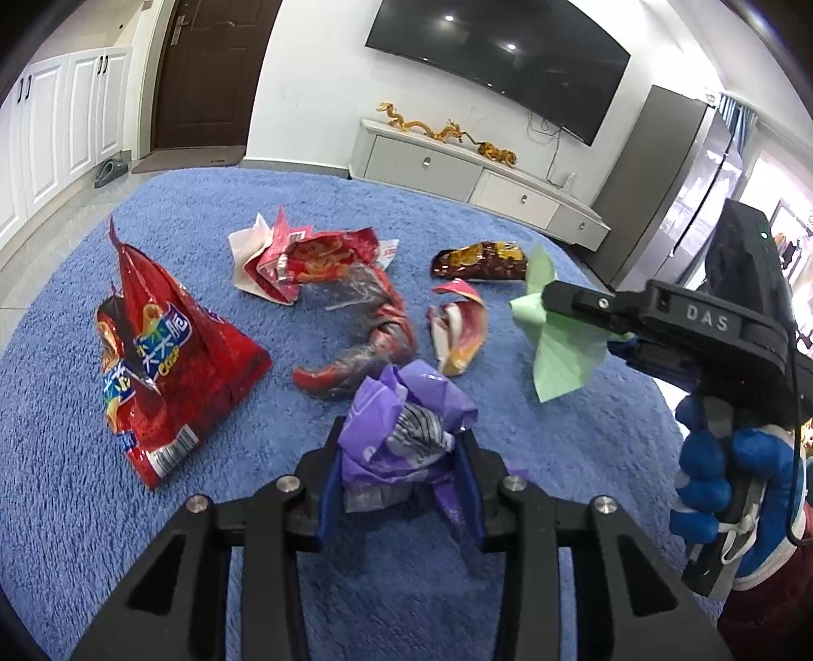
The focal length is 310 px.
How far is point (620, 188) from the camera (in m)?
1.702
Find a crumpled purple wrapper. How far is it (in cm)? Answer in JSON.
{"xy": [407, 402], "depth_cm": 9.6}
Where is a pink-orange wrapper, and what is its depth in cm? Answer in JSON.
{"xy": [458, 331], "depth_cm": 17.7}
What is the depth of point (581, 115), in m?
1.357
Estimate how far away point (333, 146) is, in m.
1.439
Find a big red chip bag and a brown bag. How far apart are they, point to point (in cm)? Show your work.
Big red chip bag: pixel (168, 356), depth ≈ 8.6 cm
Brown bag: pixel (483, 262), depth ≈ 25.0 cm
Difference across the image ≈ 16.6 cm
Depth difference = 25.0 − 8.6 = 16.4 cm
Total distance = √(difference across the image² + depth difference²) = √(16.6² + 16.4²) = 23.3 cm
